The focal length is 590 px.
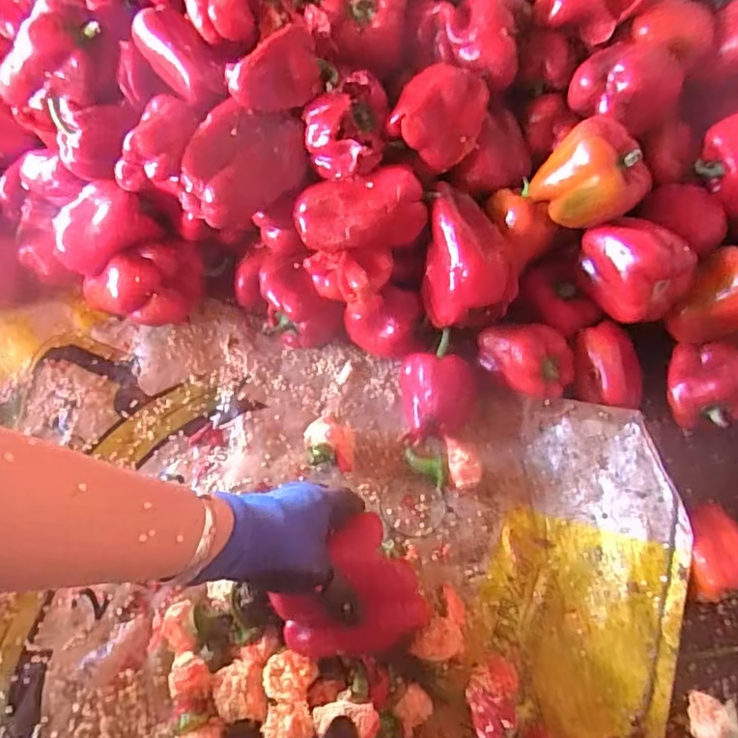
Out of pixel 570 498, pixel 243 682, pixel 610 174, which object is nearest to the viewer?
pixel 243 682

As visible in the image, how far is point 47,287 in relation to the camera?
27.20 inches

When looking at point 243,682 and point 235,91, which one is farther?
point 235,91

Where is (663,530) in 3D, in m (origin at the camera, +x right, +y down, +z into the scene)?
(0.242, 0.133, 0.490)

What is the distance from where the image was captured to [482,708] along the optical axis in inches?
17.23

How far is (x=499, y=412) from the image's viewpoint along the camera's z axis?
0.597 meters

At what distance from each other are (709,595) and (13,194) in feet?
2.661

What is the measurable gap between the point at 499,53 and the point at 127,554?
545mm

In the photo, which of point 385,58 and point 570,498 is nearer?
point 570,498

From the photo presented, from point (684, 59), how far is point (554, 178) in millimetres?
226

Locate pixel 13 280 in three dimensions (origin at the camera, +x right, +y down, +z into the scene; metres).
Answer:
(-0.415, -0.103, 0.693)

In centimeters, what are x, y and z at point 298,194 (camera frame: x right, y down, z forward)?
(-6.8, -16.7, 56.9)

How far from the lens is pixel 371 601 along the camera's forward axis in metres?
0.438

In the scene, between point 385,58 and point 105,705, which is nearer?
point 105,705

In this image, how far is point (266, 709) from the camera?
444 mm

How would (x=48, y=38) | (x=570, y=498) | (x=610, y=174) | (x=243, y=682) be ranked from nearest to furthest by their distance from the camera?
(x=243, y=682), (x=610, y=174), (x=570, y=498), (x=48, y=38)

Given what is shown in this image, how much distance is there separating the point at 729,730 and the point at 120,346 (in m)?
0.655

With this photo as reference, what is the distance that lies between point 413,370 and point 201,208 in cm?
25.7

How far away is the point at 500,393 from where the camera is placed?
1.961ft

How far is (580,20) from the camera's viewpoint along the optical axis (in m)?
0.592

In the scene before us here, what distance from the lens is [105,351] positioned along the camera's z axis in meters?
0.659

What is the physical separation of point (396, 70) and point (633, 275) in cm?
33.2

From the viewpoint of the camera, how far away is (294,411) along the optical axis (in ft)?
2.009
